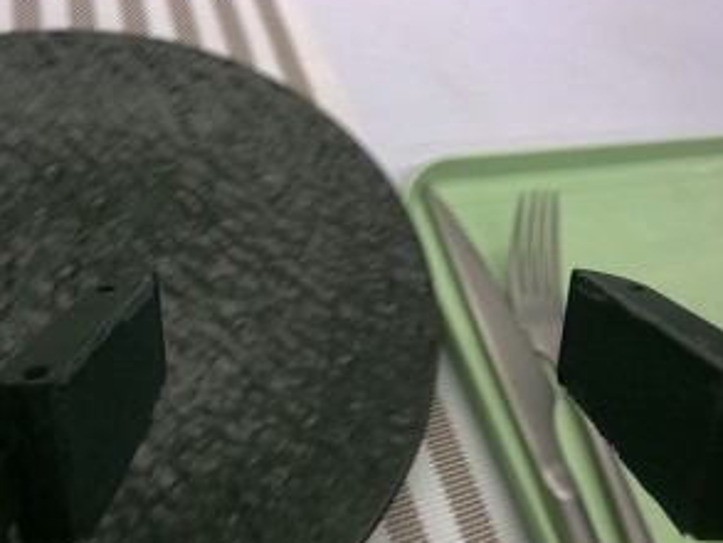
**What's the straight distance from pixel [53, 20] over to pixel [588, 109]? Give it in metres.**
0.276m

**What's the depth to pixel [588, 109]? Give it in metres.**
Close to 0.307m.

**Measure how far pixel [60, 112] and pixel [134, 117] are from each other. Give it in metres.**
About 0.025m, straight-line.

